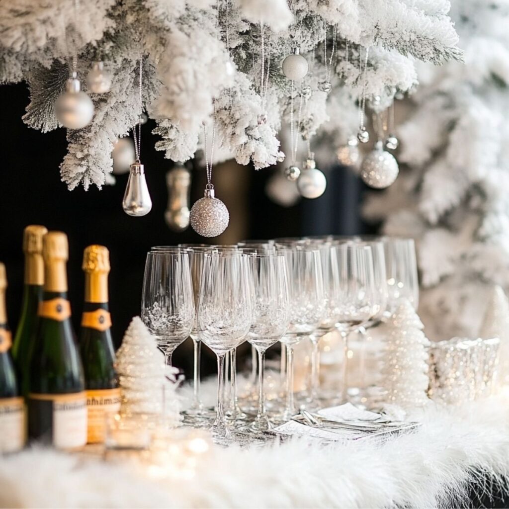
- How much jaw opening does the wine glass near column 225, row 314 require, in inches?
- ~3 inches
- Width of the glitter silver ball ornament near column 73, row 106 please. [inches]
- ~2 inches
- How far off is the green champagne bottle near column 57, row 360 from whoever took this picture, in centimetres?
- ~147 centimetres
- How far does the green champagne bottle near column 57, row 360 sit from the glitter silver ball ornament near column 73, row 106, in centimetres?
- ~34 centimetres
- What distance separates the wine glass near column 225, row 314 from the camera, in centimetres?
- ~165 centimetres
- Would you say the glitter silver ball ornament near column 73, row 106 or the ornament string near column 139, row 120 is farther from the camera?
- The ornament string
